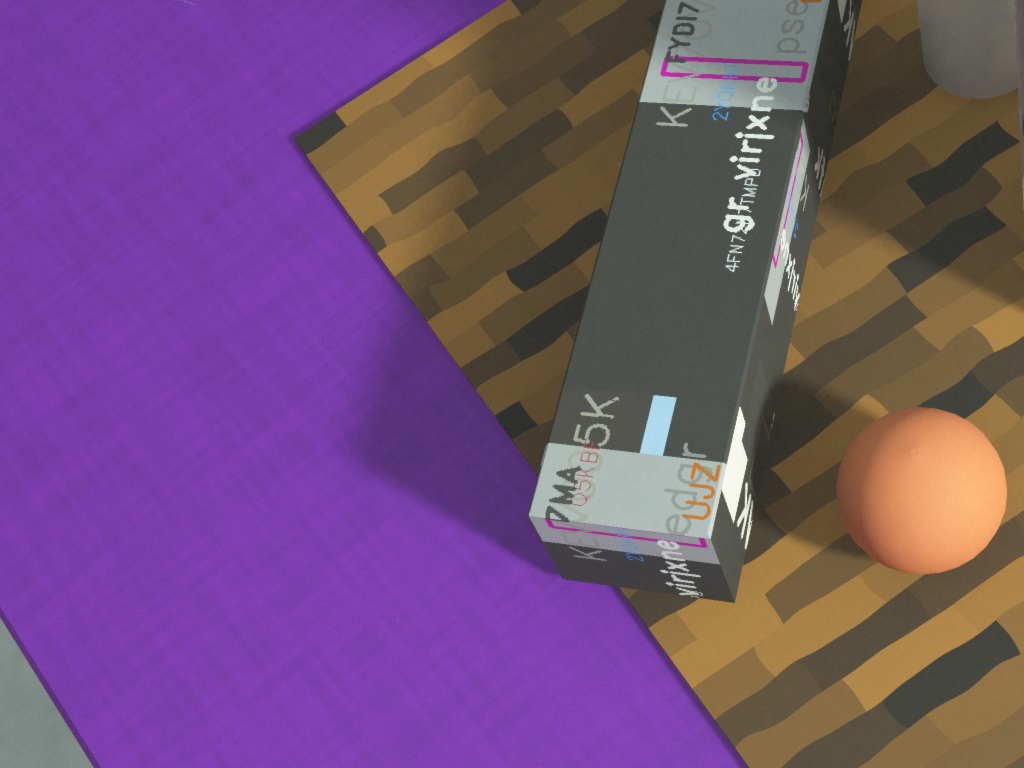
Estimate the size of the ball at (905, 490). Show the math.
Actual size ≈ 3.9 cm
Endpoints: (836, 490), (1006, 490)
Size in the image = 1006 - 836 = 170 px
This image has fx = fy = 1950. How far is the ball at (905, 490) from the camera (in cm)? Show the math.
Distance = focal length × actual size / size in the image = 1950 × 3.9 / 170 = 44.7 cm
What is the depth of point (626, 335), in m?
0.484
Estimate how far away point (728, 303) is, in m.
0.481
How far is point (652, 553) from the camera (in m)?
0.468
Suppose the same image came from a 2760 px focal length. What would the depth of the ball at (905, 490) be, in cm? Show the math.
Distance = focal length × actual size / size in the image = 2760 × 3.9 / 170 = 63.3 cm
